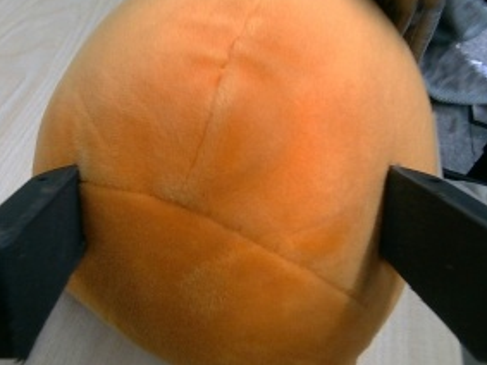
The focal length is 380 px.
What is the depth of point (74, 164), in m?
0.095
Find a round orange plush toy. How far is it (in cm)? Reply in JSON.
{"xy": [240, 111], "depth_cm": 8.2}
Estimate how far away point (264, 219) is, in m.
0.081
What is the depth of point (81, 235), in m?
0.095
